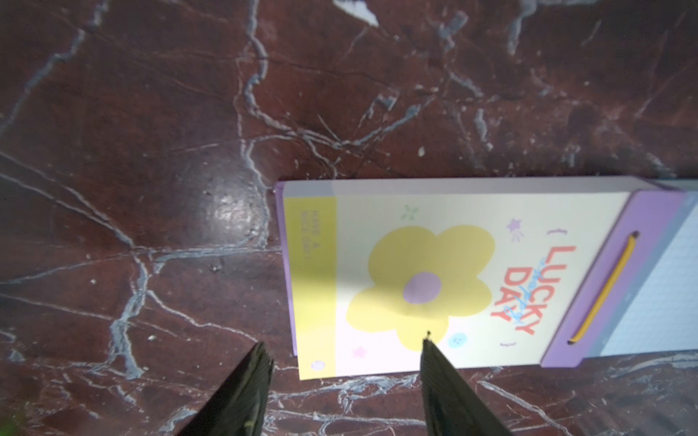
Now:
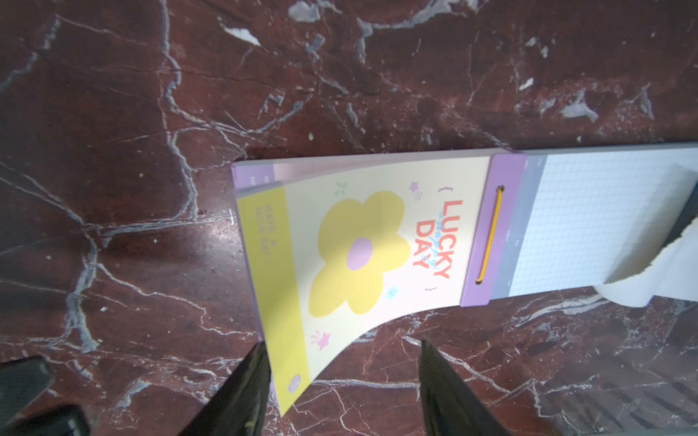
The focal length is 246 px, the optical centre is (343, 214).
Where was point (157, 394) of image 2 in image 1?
hidden
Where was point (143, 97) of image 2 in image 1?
[215, 93]
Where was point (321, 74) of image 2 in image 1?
[451, 69]
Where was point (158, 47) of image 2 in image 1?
[241, 25]
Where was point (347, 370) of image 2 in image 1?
[408, 410]
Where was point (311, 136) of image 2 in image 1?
[422, 152]
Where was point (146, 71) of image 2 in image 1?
[222, 59]
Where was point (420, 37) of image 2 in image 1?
[599, 18]
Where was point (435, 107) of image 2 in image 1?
[593, 117]
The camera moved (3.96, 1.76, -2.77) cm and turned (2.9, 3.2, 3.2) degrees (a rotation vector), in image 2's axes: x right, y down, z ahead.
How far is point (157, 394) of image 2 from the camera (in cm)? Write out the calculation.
In image 1: hidden, so can't triangulate
Estimated depth ≈ 17.0 cm
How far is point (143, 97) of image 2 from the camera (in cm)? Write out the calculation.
In image 1: (215, 93)
Lens distortion: small, but non-square pixels can throw off triangulation
Estimated depth ≈ 10.7 cm
